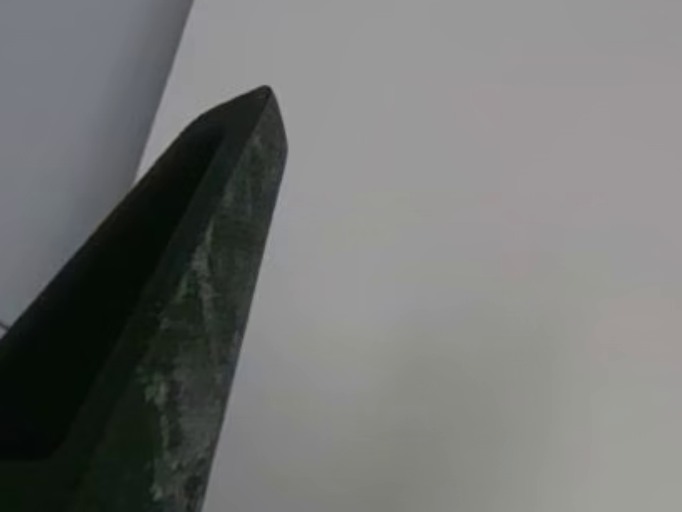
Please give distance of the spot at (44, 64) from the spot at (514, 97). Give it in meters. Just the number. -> 0.168
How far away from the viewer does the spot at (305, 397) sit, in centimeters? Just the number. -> 38.2
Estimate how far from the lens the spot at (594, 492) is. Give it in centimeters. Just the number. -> 33.5
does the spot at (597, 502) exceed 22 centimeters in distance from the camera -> Yes.
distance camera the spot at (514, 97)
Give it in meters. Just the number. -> 0.409
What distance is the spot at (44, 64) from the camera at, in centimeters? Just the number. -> 41.1
